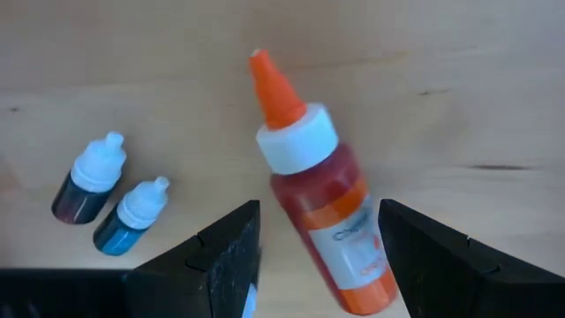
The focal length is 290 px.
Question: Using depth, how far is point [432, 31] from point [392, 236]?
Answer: About 0.08 meters.

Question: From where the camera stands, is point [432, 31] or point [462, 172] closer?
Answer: Point [432, 31].

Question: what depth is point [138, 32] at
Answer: About 0.10 meters.

